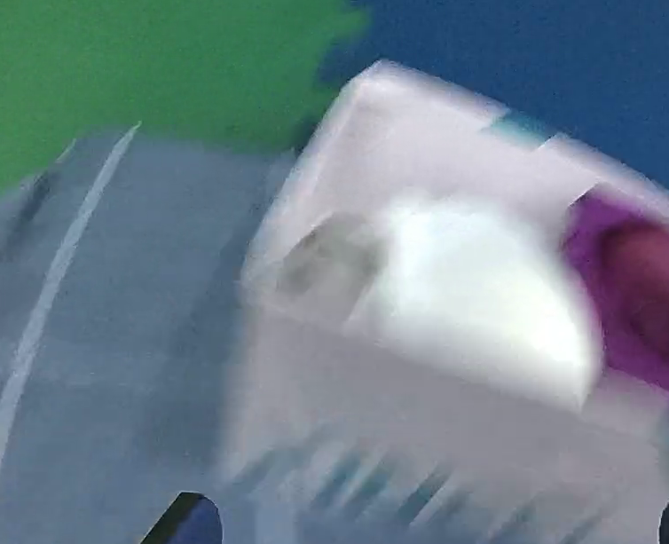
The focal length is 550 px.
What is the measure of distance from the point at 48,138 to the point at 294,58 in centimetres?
24.9

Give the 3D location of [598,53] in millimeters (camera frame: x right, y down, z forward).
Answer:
(232, -211, 438)

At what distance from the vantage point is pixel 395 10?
43.3cm

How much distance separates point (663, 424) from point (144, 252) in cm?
27.8

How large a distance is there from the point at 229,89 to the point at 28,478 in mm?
373

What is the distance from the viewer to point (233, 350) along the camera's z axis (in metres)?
0.274

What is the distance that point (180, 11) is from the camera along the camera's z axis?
42.6 centimetres

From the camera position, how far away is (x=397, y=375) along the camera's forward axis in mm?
169

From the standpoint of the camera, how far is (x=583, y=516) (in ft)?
0.668

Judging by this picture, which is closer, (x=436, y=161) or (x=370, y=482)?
(x=370, y=482)

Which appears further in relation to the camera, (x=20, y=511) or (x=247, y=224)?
(x=247, y=224)

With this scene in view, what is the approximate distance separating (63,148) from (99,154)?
5.88 inches

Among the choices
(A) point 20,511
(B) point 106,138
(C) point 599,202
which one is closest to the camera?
(A) point 20,511

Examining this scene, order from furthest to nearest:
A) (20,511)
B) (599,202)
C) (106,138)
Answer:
1. (106,138)
2. (599,202)
3. (20,511)

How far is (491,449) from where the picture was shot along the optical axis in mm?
183

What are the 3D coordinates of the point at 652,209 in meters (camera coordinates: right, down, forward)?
(0.224, -0.051, 0.343)

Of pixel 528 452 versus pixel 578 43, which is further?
pixel 578 43

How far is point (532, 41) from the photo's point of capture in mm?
441

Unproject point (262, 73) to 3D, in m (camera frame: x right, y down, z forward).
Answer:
(-0.069, -0.176, 0.464)

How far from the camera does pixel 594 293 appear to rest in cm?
28.6

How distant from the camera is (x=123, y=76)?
17.85 inches

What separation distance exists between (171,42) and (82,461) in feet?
1.207

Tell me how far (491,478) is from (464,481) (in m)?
0.011
